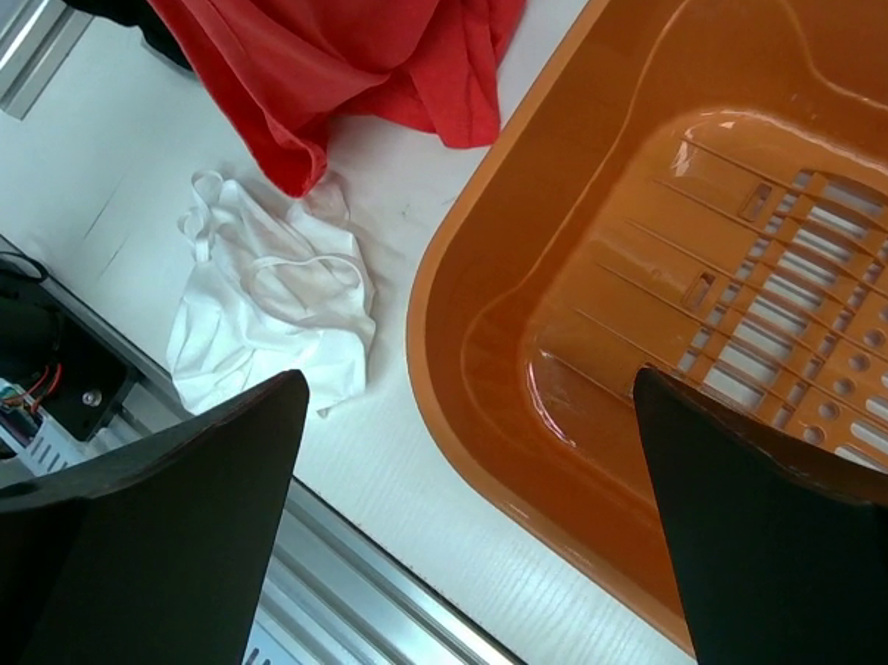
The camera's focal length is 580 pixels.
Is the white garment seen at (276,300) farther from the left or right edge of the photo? right
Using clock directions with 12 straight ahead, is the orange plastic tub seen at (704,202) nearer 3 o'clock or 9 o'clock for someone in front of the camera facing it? 9 o'clock
